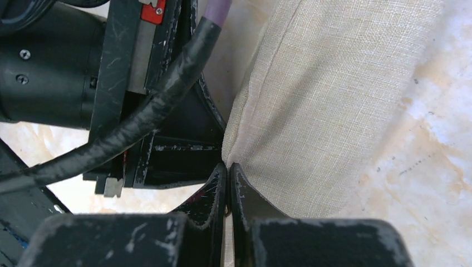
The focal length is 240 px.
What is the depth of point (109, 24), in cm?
8.9
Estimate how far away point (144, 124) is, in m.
0.090
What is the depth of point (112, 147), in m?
0.091
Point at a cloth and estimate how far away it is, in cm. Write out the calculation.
Location: (339, 49)
Opposite edges: (253, 56), (390, 119)
Size in the image = sqrt((390 - 253)^2 + (119 - 56)^2) = 151 px
True size: about 9.0 cm
Distance from the camera = focal length * true size / size in the image = 240 * 9.0 / 151 = 14.3 cm
